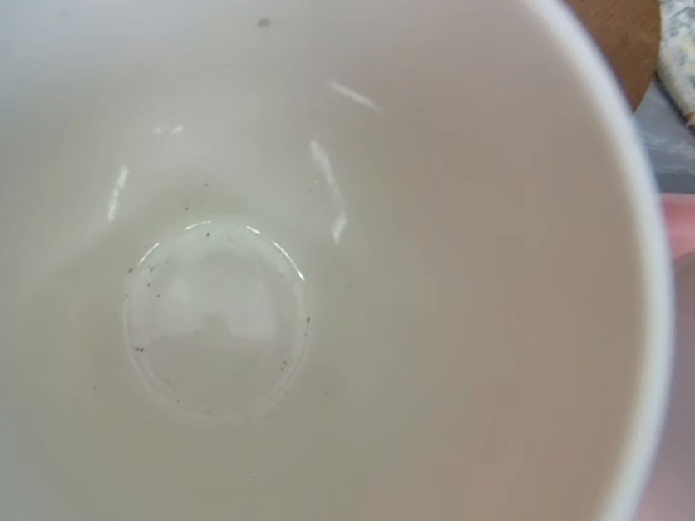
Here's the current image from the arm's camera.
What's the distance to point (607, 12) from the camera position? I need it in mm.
The depth is 213mm.
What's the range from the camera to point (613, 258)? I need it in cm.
The depth is 6.3cm.
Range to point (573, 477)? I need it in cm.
It's 6.1cm away.
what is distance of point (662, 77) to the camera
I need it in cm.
Looks like 22.0cm.
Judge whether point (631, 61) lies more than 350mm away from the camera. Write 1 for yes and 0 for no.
0
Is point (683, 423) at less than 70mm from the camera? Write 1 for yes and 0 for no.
0
